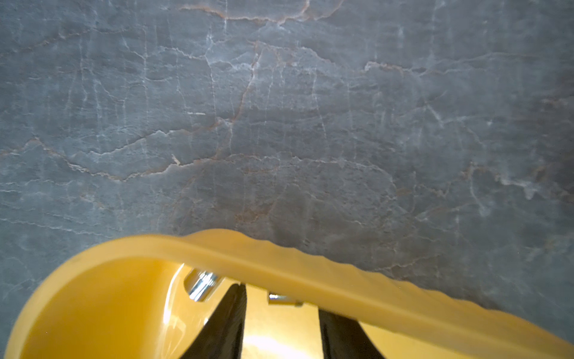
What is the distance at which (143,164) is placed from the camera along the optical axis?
130mm

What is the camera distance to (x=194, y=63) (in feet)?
0.421

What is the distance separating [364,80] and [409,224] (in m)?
0.082

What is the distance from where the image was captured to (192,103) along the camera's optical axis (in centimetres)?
12.8

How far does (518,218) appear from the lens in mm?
111

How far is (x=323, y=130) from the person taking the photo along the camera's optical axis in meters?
0.121

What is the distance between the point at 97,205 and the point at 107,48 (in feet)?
0.320

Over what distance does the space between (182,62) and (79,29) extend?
0.077m

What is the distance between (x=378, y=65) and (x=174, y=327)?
19.0 cm

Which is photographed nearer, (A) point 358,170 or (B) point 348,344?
(B) point 348,344

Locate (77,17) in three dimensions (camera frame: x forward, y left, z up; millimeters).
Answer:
(136, 138, 102)

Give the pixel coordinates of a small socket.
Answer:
(284, 299)

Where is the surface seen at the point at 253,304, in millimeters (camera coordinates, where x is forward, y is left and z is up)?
(117, 16, -68)

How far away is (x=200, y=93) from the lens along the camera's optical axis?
128mm

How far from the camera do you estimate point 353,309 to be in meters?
0.074

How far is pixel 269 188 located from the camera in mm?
123
